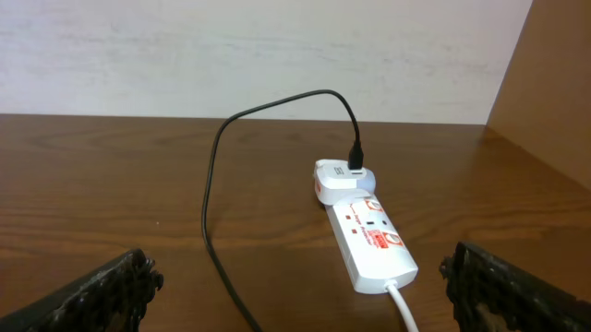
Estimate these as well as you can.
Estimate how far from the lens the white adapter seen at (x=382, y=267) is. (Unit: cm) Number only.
27.2
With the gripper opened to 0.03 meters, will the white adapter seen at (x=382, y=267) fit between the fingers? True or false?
False.
